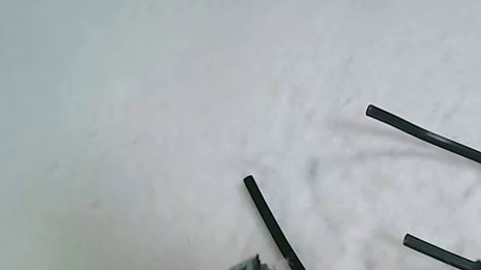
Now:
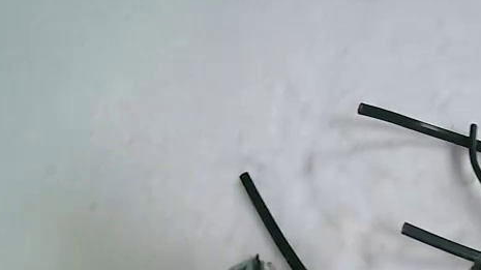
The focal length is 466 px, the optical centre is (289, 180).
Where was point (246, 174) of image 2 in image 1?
[250, 177]
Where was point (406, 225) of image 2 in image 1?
[407, 236]
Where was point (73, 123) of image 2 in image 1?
[76, 119]
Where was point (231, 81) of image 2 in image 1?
[236, 83]
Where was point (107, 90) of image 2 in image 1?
[110, 87]
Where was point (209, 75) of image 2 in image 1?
[214, 76]
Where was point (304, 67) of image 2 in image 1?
[309, 73]
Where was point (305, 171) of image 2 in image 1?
[308, 176]
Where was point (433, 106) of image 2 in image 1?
[436, 116]
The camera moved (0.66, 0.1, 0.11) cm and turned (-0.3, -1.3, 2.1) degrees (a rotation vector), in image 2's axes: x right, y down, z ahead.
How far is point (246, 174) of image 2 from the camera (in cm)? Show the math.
Match in image 1: (250, 177)
Lens distortion: small
Without the rotation = (250, 177) rotated by (0.3, 1.3, -2.1) degrees = (260, 176)
Disparity in x = 260 - 246 = 14 px
Pixels from centre = 260 - 289 = -29 px
Depth = (focal length × move right - pixels from centre × move ahead) / disparity = (466 × 0.66 - (-29) × 0.11) / 14 = (307.56 - (-3.19)) / 14 = 310.75 / 14 = 22.2 cm
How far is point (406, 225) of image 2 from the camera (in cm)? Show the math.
Match in image 1: (407, 236)
Lens distortion: small
Without the rotation = (407, 236) rotated by (0.3, 1.3, -2.1) degrees = (420, 229)
Disparity in x = 420 - 406 = 14 px
Pixels from centre = 420 - 289 = 131 px
Depth = (focal length × move right - pixels from centre × move ahead) / disparity = (466 × 0.66 - 131 × 0.11) / 14 = (307.56 - 14.41) / 14 = 293.15 / 14 = 20.9 cm
